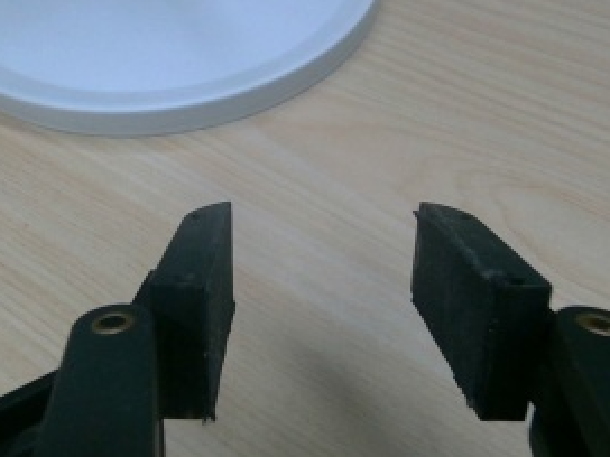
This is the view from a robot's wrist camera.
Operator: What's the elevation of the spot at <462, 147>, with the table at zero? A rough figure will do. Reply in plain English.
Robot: It's 0mm up.
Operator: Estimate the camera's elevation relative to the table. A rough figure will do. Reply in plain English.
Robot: It's 137mm up.
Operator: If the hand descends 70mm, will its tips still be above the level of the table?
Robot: No
